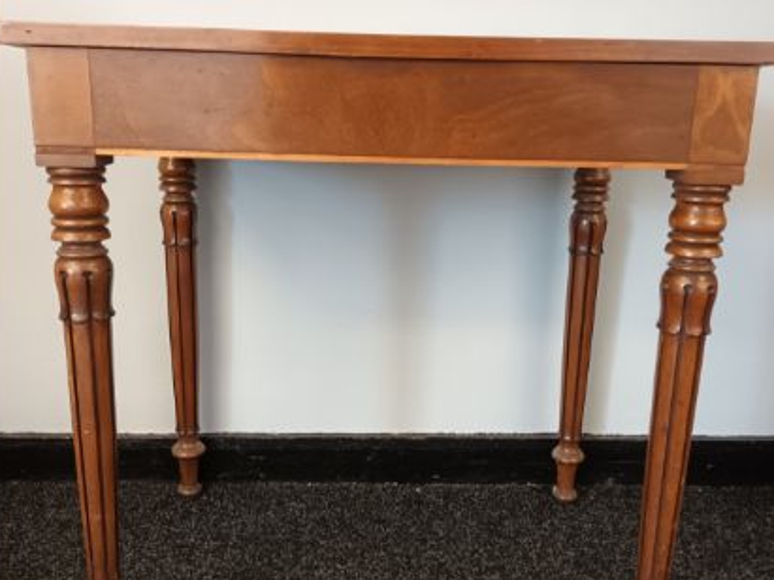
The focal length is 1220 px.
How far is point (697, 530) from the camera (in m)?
1.853
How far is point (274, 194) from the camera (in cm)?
189.2
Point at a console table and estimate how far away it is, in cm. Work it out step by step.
Pixel: (388, 125)
Opposite edges: (49, 198), (722, 209)
Size in the image = √((722 - 49)² + (209 - 198)²) = 673 px
True size ≈ 73.2 cm
Distance = focal length · true size / size in the image = 1220 · 73.2 / 673 = 132.7 cm
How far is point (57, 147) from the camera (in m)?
1.328
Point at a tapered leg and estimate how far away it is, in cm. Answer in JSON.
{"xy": [675, 402], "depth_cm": 141.9}
